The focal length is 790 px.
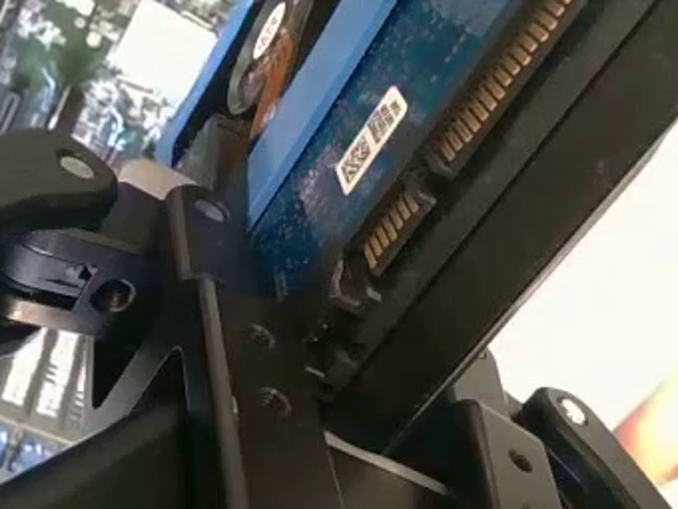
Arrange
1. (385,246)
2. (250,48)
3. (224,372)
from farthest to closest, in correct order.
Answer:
(250,48)
(385,246)
(224,372)

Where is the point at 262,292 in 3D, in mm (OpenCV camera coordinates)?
(-11, 5, 108)

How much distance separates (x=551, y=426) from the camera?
0.403 ft

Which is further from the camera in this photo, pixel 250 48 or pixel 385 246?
pixel 250 48

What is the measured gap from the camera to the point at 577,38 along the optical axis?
90 millimetres

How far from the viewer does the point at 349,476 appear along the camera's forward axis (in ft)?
0.303

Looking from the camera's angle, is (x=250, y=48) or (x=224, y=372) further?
(x=250, y=48)

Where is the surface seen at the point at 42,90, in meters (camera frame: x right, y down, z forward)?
(-0.168, -0.093, 0.432)

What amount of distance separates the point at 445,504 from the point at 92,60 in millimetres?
387

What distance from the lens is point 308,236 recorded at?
117 millimetres

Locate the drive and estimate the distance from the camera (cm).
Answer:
(429, 110), 10.2 cm

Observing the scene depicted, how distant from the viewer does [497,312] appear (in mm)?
100

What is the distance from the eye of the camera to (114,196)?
0.106 m

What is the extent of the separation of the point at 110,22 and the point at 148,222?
34.0cm

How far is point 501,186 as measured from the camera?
94 mm

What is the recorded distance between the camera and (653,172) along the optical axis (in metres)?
0.532

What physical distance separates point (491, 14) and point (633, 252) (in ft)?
1.646

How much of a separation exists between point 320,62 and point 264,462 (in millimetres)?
76
